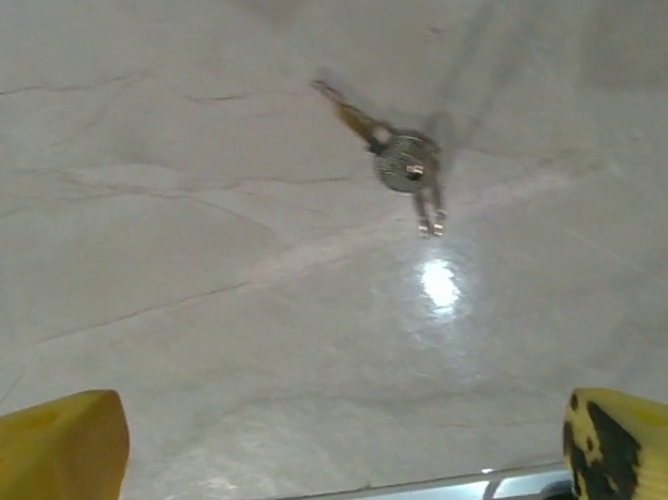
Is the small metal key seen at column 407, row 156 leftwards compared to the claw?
no
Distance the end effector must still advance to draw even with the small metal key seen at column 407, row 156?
7 centimetres
